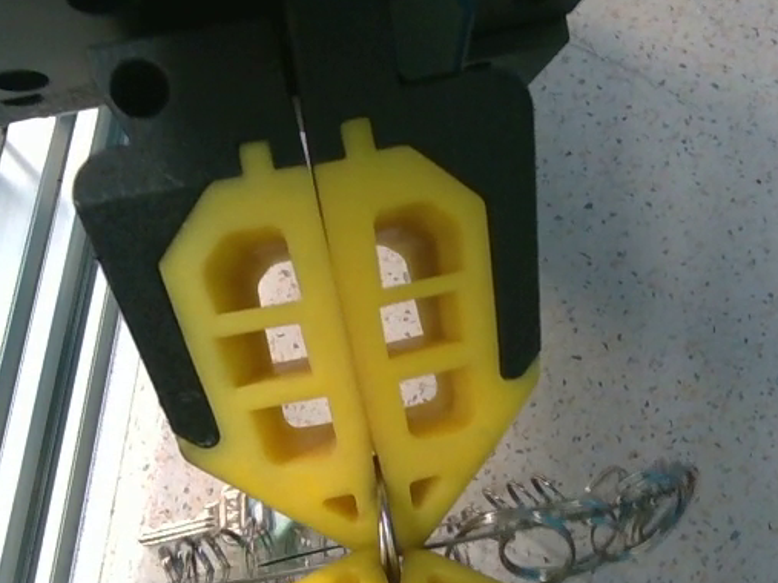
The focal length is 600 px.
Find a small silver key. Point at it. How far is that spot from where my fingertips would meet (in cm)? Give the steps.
Where the fingertips would meet: at (397, 580), depth ≈ 9.3 cm
Small silver key: at (204, 523), depth ≈ 23.6 cm
Ahead = object depth - fingertip depth = 23.6 - 9.3 = 14.3 cm
Right of the fingertips ≈ -7.4 cm
Down from the fingertips ≈ 3.1 cm
Total distance = √(ahead² + right² + down²) = √(14.3² + (-7.4)² + 3.1²) = 16.4 cm
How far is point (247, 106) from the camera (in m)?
0.067
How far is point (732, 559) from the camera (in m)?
0.244
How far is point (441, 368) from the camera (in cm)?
8.3
